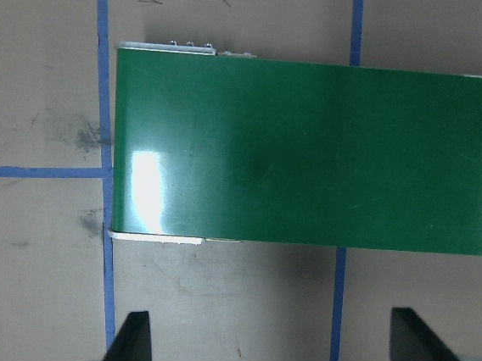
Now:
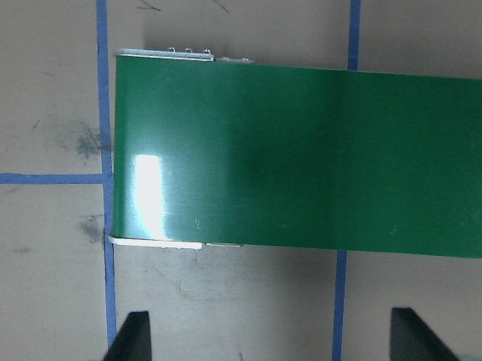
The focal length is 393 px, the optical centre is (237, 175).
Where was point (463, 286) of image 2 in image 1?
[462, 284]
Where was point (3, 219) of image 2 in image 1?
[2, 213]
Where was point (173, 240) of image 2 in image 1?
[173, 235]
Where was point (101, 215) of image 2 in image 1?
[100, 209]
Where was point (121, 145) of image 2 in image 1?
[122, 139]
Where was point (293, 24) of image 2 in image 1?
[295, 19]
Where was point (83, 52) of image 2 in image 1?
[83, 45]
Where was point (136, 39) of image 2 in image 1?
[137, 32]
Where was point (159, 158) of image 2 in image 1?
[160, 153]
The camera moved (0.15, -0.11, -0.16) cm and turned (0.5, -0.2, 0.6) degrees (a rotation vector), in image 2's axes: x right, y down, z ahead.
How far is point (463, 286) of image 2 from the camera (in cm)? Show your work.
Match in image 1: (462, 284)
Lens distortion: small
Without the rotation = (462, 284) rotated by (-0.5, 0.2, -0.6) degrees = (466, 286)
Parallax in x = 466 − 463 = 3 px, too small to triangulate
Estimated depth ≈ 41.6 cm
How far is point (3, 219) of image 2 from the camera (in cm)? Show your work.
Match in image 1: (2, 213)
Lens distortion: small
Without the rotation = (2, 213) rotated by (-0.5, 0.2, -0.6) degrees = (4, 219)
Parallax in x = 4 − 3 = 1 px, too small to triangulate
Estimated depth ≈ 40.3 cm
